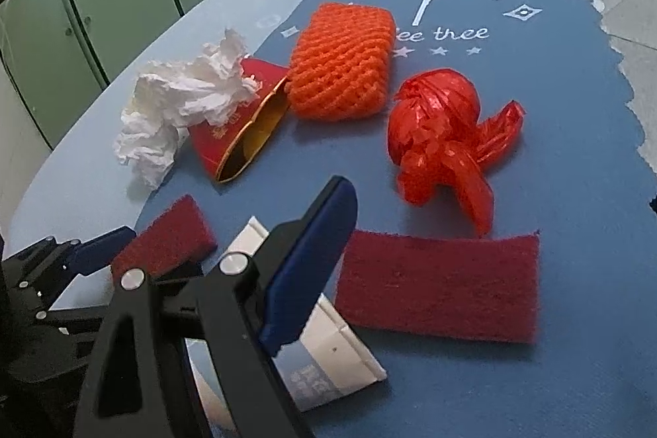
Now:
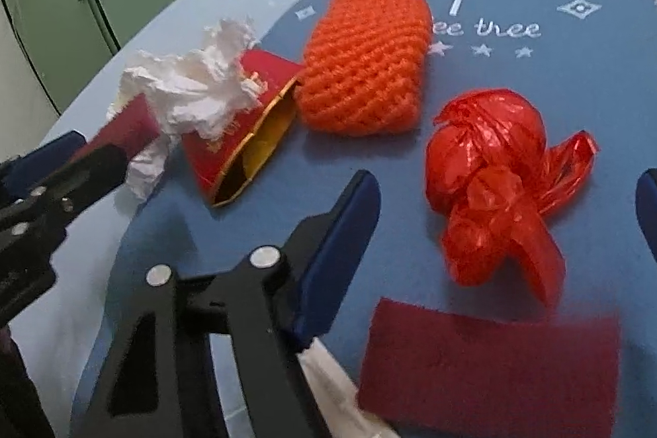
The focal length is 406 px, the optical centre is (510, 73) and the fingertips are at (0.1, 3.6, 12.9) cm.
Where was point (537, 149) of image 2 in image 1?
[470, 109]
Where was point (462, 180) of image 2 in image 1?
[412, 133]
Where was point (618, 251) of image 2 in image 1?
[543, 191]
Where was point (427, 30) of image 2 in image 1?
[391, 34]
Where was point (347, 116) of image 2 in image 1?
[327, 103]
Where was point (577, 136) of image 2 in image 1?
[509, 105]
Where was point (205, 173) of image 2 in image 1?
[212, 156]
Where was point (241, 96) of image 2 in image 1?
[242, 90]
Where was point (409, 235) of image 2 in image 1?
[377, 188]
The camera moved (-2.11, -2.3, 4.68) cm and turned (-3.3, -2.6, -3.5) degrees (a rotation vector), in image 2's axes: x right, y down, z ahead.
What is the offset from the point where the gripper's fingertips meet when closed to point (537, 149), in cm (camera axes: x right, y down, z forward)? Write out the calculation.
Same point in image 1: (470, 109)
Lens distortion: small
Without the rotation = (470, 109) rotated by (3.3, 2.6, 3.5) degrees = (487, 84)
Parallax in y = 84 - 149 = -65 px
Pixels from centre = 84 - 73 = 11 px
Depth = (focal length * move down - pixels from centre * move ahead) / parallax = (406 * (-2.3) - 11 * 4.68) / (-65) = (-933.8 - 51.48) / (-65) = -985.28 / (-65) = 15.2 cm
Right of the camera = (x - centre x) * depth / focal length = (537 - 510) * 15.2 / 406 = 1.0 cm
Down from the camera = (y - centre y) * depth / focal length = (149 - 73) * 15.2 / 406 = 2.8 cm
Offset = (right, down, depth) - fingertips = (1.0, 2.8, 15.2) - (0.1, 3.6, 12.9) = (0.9, -0.8, 2.3) cm
Between the fingers? no
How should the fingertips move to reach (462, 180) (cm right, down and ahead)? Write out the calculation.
Same point in image 1: (412, 133)
Lens distortion: small
Without the rotation = (412, 133) rotated by (3.3, 2.6, 3.5) degrees = (429, 103)
Parallax in y = 103 - 180 = -77 px
Pixels from centre = 103 - 73 = 30 px
Depth = (focal length * move down - pixels from centre * move ahead) / parallax = (406 * (-2.3) - 30 * 4.68) / (-77) = (-933.8 - 140.4) / (-77) = -1074.2 / (-77) = 14.0 cm
Right of the camera = (x - centre x) * depth / focal length = (462 - 510) * 14.0 / 406 = -1.7 cm
Down from the camera = (y - centre y) * depth / focal length = (180 - 73) * 14.0 / 406 = 3.7 cm
Offset = (right, down, depth) - fingertips = (-1.7, 3.7, 14.0) - (0.1, 3.6, 12.9) = (-1.8, 0.1, 1.1) cm
Between the fingers? maybe
